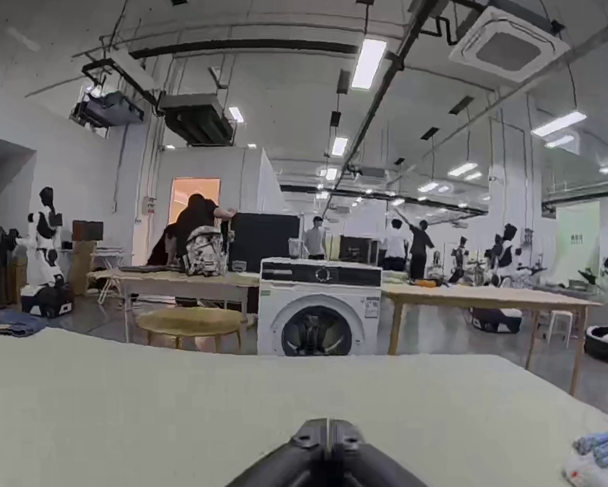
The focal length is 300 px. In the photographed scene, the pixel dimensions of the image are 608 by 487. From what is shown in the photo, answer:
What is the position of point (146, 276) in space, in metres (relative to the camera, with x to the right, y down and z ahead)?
(-0.866, 0.155, 1.529)

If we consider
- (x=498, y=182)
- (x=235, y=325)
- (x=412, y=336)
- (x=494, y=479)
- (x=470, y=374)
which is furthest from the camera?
(x=498, y=182)

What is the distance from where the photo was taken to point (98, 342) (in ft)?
2.816

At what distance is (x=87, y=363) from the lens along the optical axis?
0.672 metres

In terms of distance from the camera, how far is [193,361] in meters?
0.814

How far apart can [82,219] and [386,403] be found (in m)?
6.198

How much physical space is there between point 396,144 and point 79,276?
8.700 metres

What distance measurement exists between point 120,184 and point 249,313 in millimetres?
5564

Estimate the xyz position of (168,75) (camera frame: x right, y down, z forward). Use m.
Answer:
(-2.871, -3.629, 5.509)

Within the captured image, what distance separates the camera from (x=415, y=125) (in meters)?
8.550

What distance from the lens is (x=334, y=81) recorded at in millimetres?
7056

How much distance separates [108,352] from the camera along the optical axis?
78.3 centimetres

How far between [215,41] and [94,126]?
3.657 m

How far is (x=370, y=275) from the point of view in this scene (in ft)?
4.723

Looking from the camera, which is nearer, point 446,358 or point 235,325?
point 446,358

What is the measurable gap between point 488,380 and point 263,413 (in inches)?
25.99

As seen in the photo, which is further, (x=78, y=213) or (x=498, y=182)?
(x=498, y=182)

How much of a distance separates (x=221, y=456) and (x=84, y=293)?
5.147 m

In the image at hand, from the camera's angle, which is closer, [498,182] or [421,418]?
[421,418]

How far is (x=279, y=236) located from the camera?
328.0 centimetres

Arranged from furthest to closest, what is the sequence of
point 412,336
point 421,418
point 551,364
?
point 412,336
point 551,364
point 421,418

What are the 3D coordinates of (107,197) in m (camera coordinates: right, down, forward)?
(-4.165, -1.108, 5.613)

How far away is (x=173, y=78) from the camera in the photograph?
5.821 meters
